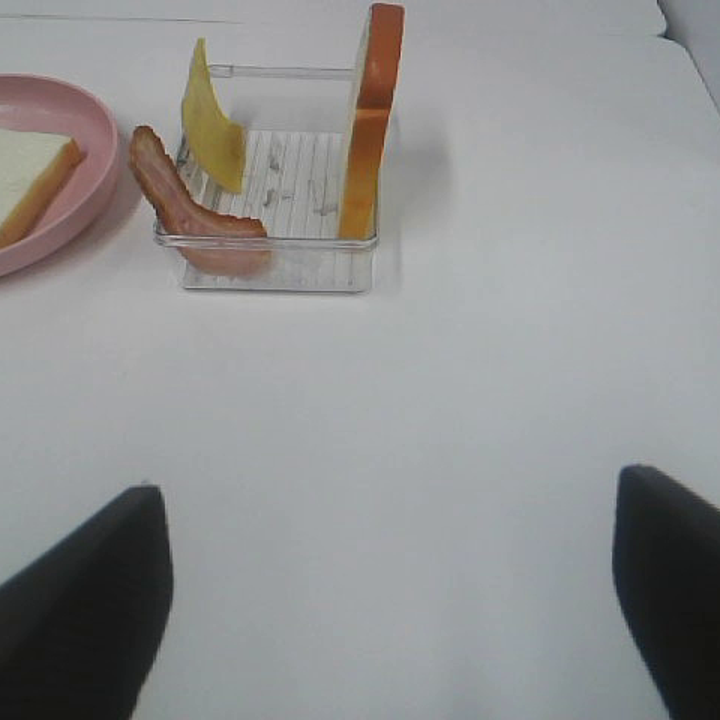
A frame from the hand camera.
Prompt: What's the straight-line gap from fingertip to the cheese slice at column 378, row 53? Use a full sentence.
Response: The distance from the fingertips to the cheese slice at column 378, row 53 is 35.4 cm.

